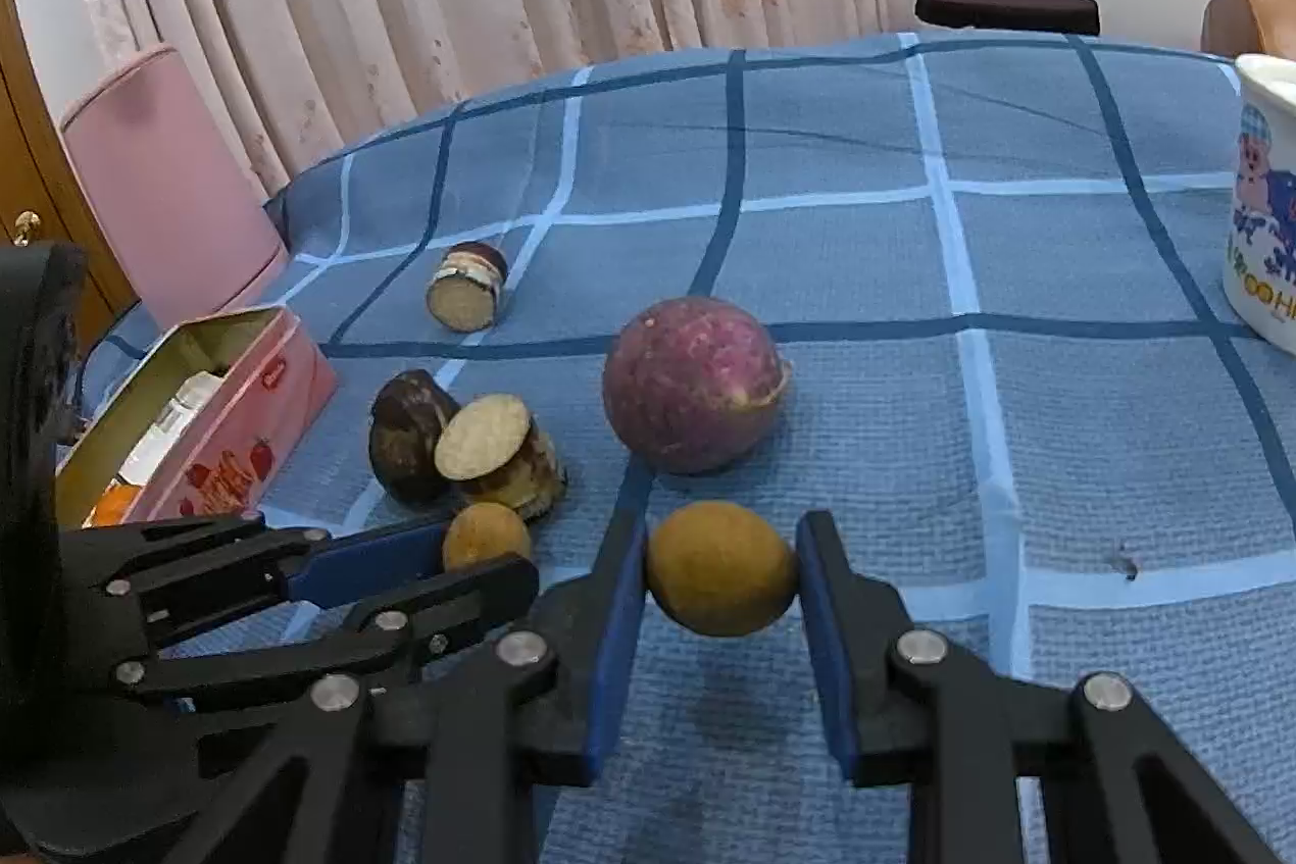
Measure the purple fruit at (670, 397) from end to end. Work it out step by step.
Actual span ~ 4.9 cm
Opposite edges: (617, 433), (767, 333)
Span in the image = sqrt((767 - 617)**2 + (433 - 333)**2) = 180 px
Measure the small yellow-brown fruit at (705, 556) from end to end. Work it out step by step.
Actual span ~ 2.8 cm
Opposite edges: (667, 518), (771, 622)
Span in the image = sqrt((771 - 667)**2 + (622 - 518)**2) = 147 px
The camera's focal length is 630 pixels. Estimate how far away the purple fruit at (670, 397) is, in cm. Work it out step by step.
Distance from the camera = focal length * actual span / span in the image = 630 * 4.9 / 180 = 17.1 cm
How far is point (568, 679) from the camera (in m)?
0.073
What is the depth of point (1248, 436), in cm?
14.5
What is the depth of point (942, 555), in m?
0.146
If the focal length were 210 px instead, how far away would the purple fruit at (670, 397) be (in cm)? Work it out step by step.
Distance from the camera = focal length * actual span / span in the image = 210 * 4.9 / 180 = 5.7 cm
